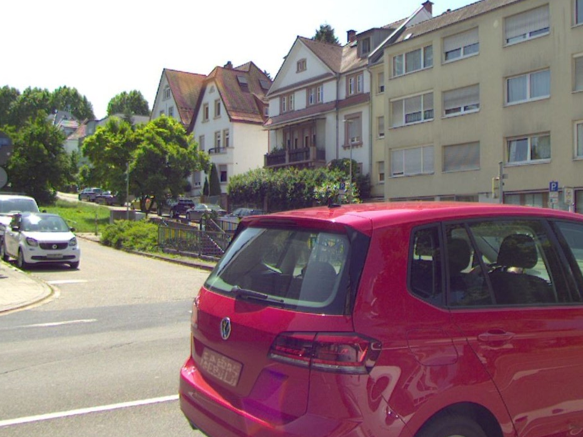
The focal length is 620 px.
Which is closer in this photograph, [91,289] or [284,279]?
[284,279]

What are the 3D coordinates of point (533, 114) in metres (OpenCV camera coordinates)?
(11.70, -4.87, 30.59)

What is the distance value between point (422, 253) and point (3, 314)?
286 inches

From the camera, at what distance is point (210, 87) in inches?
2423

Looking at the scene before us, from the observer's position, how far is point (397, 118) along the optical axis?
38039mm

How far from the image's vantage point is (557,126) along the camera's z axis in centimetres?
2964

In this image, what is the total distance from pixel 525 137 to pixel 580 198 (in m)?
3.97

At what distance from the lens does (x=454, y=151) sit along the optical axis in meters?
34.7

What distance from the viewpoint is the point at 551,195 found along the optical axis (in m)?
27.4

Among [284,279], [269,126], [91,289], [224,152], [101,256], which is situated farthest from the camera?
[224,152]

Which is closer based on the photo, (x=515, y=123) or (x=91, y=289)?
(x=91, y=289)

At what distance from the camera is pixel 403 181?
37.3 m

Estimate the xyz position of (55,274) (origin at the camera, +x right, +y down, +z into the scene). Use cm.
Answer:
(-588, 135, 1495)

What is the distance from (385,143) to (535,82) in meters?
9.88

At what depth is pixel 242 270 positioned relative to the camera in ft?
12.4

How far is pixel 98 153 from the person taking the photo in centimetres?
3745

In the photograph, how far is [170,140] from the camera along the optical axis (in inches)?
1389

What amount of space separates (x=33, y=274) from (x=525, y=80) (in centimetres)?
2574

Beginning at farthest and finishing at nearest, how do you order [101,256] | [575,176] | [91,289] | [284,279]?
[575,176] > [101,256] > [91,289] > [284,279]

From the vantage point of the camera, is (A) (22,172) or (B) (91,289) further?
(A) (22,172)

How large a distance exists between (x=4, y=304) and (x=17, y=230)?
7.68 metres

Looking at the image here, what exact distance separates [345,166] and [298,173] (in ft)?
11.8

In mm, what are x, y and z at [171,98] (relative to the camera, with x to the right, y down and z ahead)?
(-13682, -13009, 68825)
